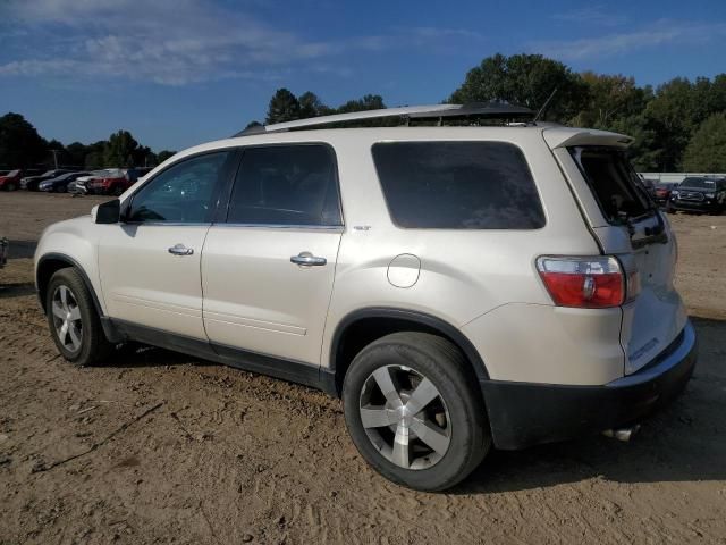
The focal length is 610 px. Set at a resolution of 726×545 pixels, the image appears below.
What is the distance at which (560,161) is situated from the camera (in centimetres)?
278

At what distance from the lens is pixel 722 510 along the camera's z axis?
2875 mm

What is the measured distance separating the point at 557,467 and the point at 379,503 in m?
1.02

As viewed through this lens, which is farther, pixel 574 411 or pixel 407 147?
pixel 407 147

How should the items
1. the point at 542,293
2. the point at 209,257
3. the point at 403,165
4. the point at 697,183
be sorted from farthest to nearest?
the point at 697,183, the point at 209,257, the point at 403,165, the point at 542,293

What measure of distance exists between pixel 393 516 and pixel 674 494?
4.59ft

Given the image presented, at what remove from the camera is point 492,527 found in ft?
9.06

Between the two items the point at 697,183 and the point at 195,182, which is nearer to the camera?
the point at 195,182

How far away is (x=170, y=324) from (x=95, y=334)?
961mm

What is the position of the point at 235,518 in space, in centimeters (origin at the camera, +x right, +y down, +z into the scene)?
(-59, 114, 283)

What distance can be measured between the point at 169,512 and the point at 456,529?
1.33 m

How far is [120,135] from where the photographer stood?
59.2 meters

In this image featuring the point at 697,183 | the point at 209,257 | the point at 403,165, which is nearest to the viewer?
the point at 403,165

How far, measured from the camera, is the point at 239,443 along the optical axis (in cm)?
354

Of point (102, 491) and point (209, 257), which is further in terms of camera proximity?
point (209, 257)

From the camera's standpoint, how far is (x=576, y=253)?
2.59m

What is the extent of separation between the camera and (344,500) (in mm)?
2990

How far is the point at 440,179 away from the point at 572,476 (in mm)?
1682

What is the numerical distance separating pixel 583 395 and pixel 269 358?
1787mm

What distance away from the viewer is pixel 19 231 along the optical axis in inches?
615

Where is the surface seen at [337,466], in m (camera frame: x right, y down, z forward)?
(-0.14, 1.04, 3.31)

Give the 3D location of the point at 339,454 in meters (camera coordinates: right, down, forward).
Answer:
(-0.13, 1.02, 3.44)

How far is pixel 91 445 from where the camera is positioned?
3.52 metres
